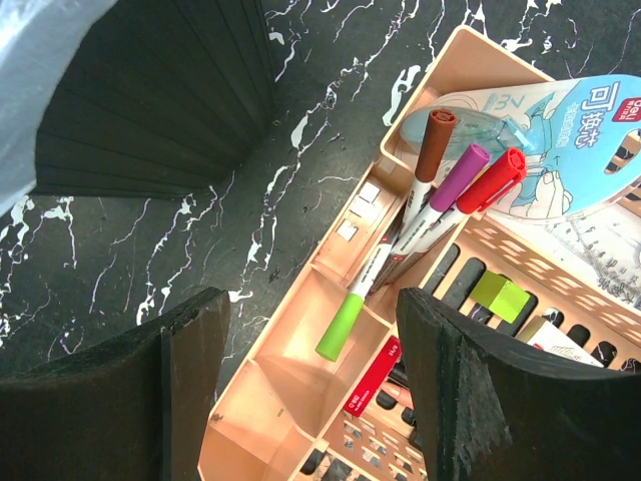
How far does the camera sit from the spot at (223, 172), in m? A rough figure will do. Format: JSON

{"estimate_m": 0.30}

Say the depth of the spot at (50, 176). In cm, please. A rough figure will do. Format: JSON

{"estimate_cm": 15}

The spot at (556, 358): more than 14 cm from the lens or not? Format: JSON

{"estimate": false}

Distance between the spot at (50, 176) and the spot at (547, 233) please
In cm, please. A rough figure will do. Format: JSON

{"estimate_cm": 31}

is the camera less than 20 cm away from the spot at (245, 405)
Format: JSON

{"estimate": false}

